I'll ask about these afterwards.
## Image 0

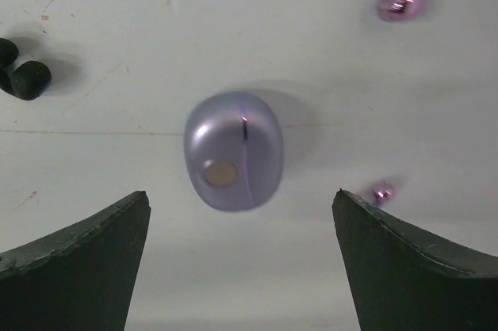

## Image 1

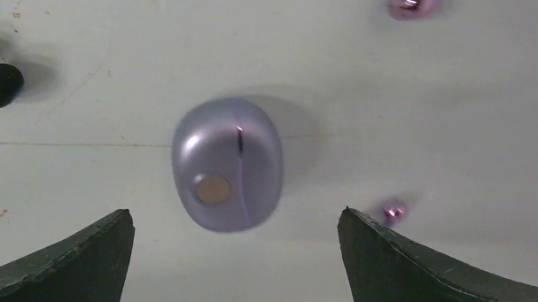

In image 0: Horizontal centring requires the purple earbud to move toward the left.
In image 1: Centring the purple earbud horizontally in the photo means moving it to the left.
